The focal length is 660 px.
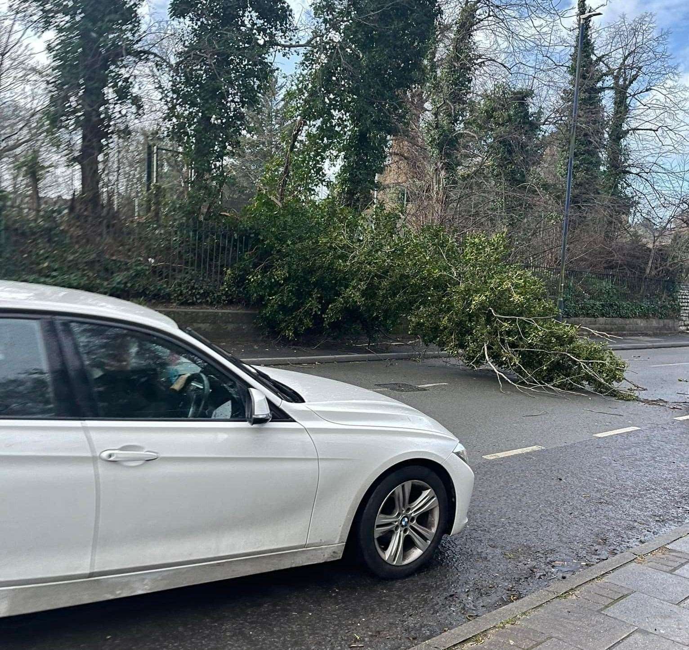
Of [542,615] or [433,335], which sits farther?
[433,335]

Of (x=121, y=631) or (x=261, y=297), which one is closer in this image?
(x=121, y=631)

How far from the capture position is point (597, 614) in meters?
3.54

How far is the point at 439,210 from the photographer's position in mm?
22328

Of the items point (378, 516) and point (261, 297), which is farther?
point (261, 297)

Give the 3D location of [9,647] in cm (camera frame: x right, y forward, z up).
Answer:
(-153, 302, -147)

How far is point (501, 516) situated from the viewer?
207 inches

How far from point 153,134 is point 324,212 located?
14.9 ft

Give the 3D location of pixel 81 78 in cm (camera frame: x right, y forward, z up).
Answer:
(-576, 1446, 539)

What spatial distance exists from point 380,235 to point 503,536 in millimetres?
10819

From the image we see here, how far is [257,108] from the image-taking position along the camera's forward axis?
1705cm

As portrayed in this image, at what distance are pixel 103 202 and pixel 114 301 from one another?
12157 millimetres

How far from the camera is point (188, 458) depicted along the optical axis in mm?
3145

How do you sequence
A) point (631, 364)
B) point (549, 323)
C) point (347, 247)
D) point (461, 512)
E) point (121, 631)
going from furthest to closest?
point (631, 364) > point (347, 247) > point (549, 323) > point (461, 512) > point (121, 631)

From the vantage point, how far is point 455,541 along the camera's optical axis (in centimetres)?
472

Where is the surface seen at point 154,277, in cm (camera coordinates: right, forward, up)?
(-439, 1529, 110)

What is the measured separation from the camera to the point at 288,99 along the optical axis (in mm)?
18312

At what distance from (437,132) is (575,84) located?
15.6 feet

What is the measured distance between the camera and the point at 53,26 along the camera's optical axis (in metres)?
14.2

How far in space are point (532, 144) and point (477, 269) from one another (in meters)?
14.6

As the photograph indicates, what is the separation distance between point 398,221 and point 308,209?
8.72 feet

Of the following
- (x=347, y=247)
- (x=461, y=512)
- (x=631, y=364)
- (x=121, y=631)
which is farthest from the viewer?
(x=631, y=364)

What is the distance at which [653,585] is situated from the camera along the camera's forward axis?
13.0ft
